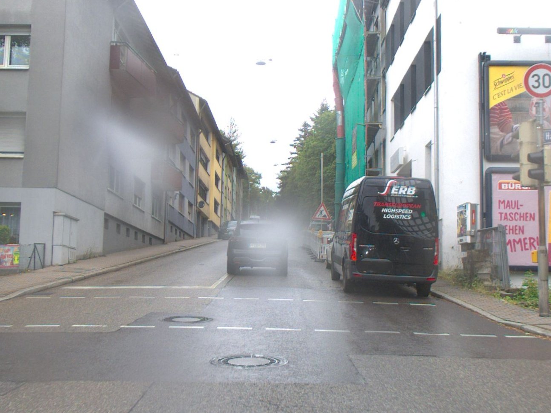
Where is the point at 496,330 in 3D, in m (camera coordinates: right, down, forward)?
(3.25, 1.74, 10.27)

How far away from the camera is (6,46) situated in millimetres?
22414

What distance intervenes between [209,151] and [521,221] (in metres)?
49.3

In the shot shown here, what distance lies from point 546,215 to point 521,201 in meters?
1.05

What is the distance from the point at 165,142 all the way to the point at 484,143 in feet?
80.4

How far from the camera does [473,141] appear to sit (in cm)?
2048

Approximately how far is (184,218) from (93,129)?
25.6 metres

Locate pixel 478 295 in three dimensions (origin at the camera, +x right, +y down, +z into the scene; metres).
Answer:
(4.41, 1.84, 15.11)

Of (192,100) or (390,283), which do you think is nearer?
(390,283)

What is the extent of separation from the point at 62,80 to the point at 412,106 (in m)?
12.4

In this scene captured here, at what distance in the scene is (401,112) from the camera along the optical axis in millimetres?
27786

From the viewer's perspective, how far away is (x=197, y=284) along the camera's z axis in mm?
16853

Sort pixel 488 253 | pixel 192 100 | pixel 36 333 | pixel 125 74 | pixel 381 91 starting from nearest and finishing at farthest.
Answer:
pixel 36 333 < pixel 488 253 < pixel 125 74 < pixel 381 91 < pixel 192 100

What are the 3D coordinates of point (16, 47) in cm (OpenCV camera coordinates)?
(-964, -564, 2532)

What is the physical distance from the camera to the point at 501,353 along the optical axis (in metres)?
8.27

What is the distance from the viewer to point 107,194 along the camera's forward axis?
27.8m

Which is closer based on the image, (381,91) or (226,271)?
(226,271)

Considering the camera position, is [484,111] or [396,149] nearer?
[484,111]

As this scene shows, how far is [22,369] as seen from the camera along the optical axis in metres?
7.03

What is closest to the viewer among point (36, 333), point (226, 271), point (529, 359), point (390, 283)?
point (529, 359)

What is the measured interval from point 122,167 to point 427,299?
1956 centimetres

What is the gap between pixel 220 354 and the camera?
25.8ft

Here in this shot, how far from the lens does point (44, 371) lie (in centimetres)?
696
